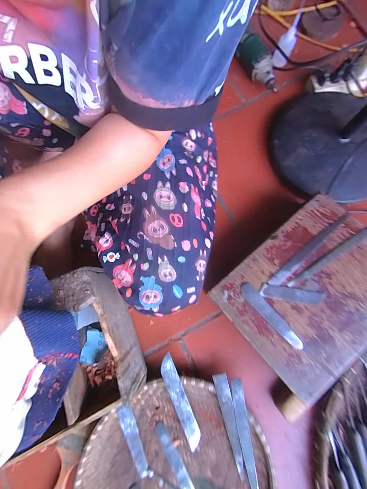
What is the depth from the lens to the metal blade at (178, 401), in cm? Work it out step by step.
Edges: (163, 357), (197, 446)
Real size parallel to the image plane ~ 17.4 cm
Apparent size = sqrt((197 - 163)**2 + (446 - 357)**2) = 95 px
Focal length ~ 190 px
Depth = focal length * real size / apparent size = 190 * 17.4 / 95 = 34.8 cm
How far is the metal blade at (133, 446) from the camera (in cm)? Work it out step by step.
Edges: (121, 405), (145, 476)
Real size parallel to the image plane ~ 13.9 cm
Apparent size = sqrt((145 - 121)**2 + (476 - 405)**2) = 75 px
Depth = focal length * real size / apparent size = 190 * 13.9 / 75 = 35.2 cm
